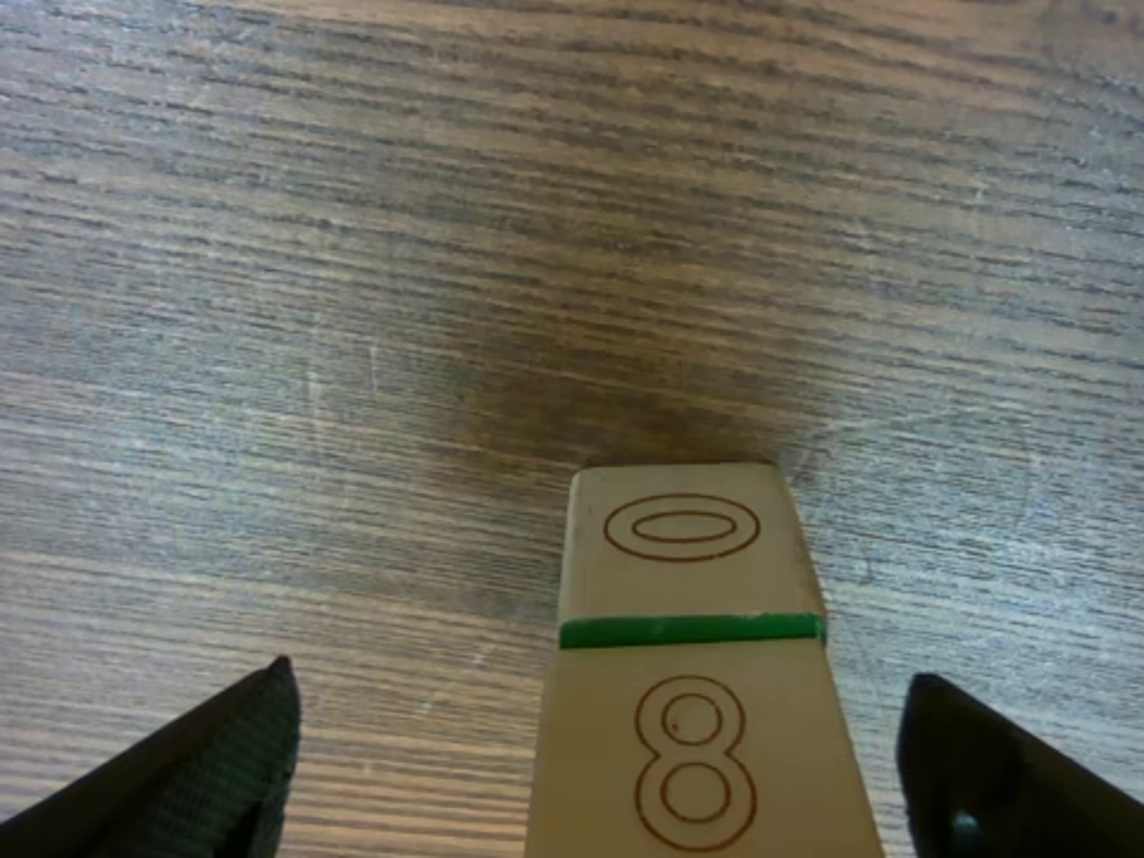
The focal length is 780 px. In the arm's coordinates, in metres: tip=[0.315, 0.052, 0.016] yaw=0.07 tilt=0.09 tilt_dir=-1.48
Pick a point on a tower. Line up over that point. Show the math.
Tower: at (692, 594)
Going straight down, the gripper lands at: (597, 558)
Error right in the picture ~ 0.010 m
Error up in the picture ~ 0.017 m, after correcting for the viewing angle (in raw pixels, the point is below the landing spot)
Picture right, in the arm's axes = (cos(yaw), sin(yaw)) = (cos(0.07), sin(0.07)) = (0.998, 0.070)
Picture up, in the arm's axes = (-sin(yaw), cos(yaw)) = (-0.070, 0.998)
Move = error right * picture right + error up * picture up = 0.010 * (0.998, 0.070) + 0.017 * (-0.070, 0.998) = (0.009, 0.018) m
Target = tip + move = (0.315, 0.052) + (0.009, 0.018) = (0.324, 0.070) m
Distance to move = sqrt(0.009**2 + 0.018**2) = 0.02012 m
Lined up before the move (within 0.02 m)? 0.02012 >= 0.02, so no
